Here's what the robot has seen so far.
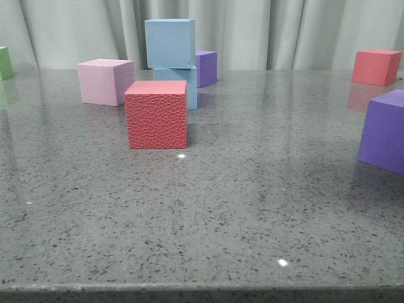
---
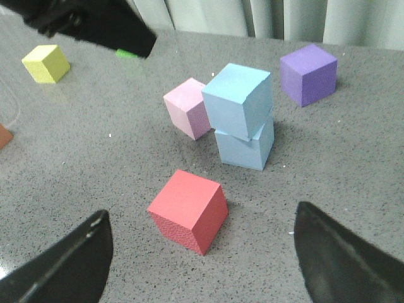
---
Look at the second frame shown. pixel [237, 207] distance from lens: 38.8 cm
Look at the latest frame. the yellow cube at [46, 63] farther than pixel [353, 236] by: 59.8 cm
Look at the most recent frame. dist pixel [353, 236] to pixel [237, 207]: 30.5 cm
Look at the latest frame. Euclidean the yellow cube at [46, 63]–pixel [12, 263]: 44.3 cm
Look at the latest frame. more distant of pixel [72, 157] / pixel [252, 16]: pixel [252, 16]
